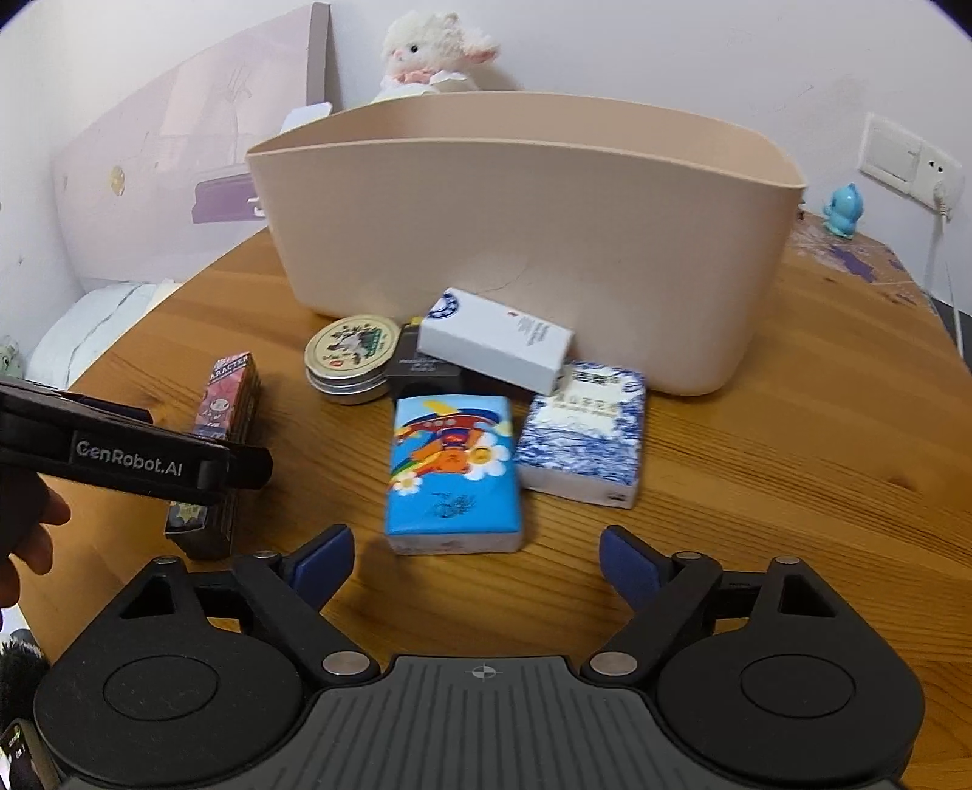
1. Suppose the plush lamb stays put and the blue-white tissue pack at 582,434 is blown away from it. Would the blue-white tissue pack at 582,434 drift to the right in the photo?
yes
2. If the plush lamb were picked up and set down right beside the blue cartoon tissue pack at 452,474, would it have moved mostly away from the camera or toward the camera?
toward the camera
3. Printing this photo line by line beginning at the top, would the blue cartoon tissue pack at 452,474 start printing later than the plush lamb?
yes
